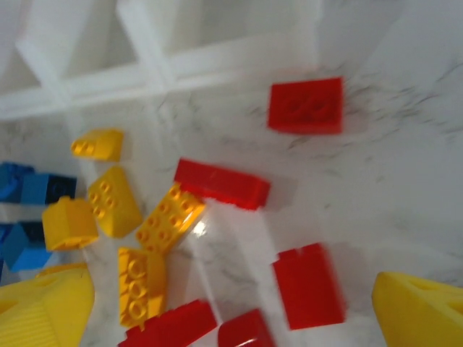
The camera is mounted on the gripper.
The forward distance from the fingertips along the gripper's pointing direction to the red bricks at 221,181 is 4.1 in.
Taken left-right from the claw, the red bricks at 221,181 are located 0.3 in to the left.
